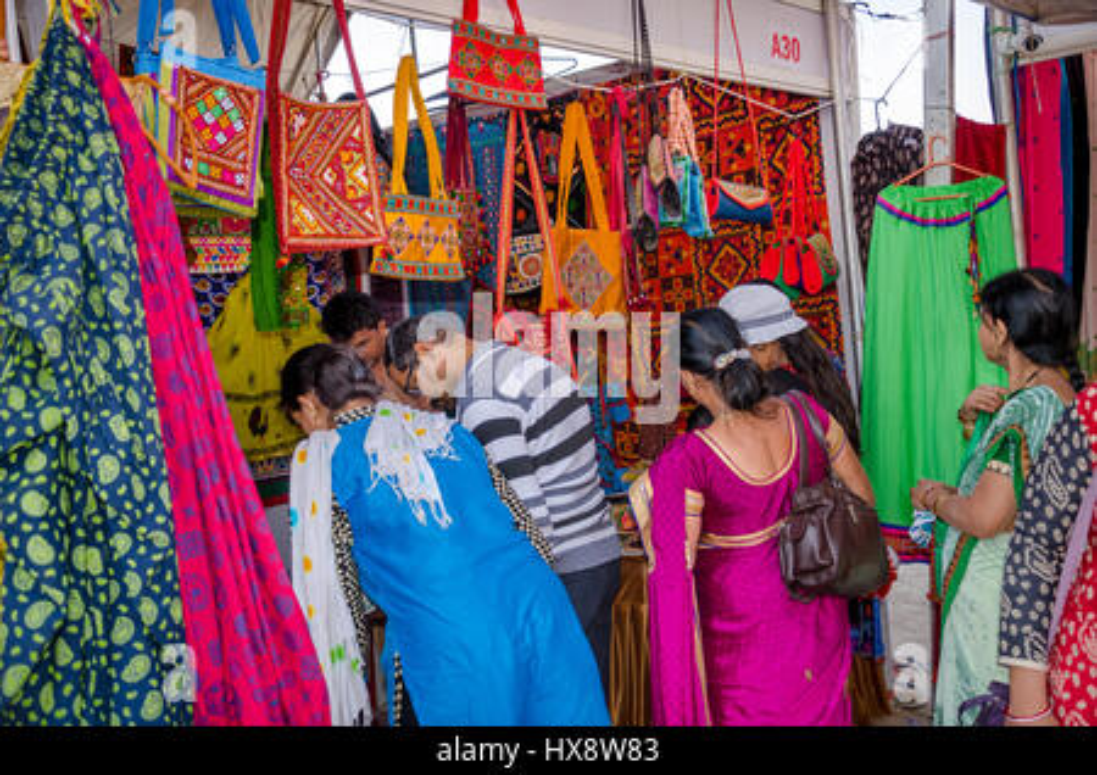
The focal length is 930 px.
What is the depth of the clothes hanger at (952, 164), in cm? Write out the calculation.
Edge pixels: (893, 183), (998, 176)
Physical size: about 40.1 cm
Size in the image = sqrt((998 - 893)^2 + (183 - 176)^2) = 105 px
Distance from the camera = focal length * physical size / size in the image = 930 * 40.1 / 105 = 355.2 cm
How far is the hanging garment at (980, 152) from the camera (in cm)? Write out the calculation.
Edge pixels: (962, 116), (962, 181)
Physical size: about 27.5 cm
Size in the image = 181 - 116 = 65 px
Distance from the camera = focal length * physical size / size in the image = 930 * 27.5 / 65 = 393.5 cm
